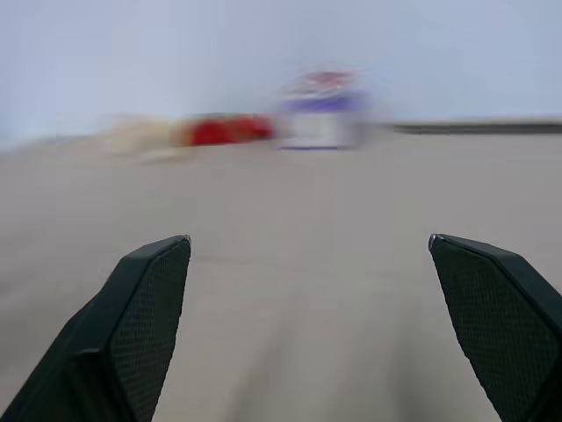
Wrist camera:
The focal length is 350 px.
What's the range from the camera to point <533, 335>?
Roughly 0.061 m.
nearer the camera? point <137, 303> or point <68, 131>
Point <137, 303>.
Estimate how far from the lens point <150, 273> is.
Roughly 0.071 m.
For this image, determine the depth of point <147, 252>.
Roughly 0.077 m.
depth from camera for point <467, 286>
Roughly 0.081 m.
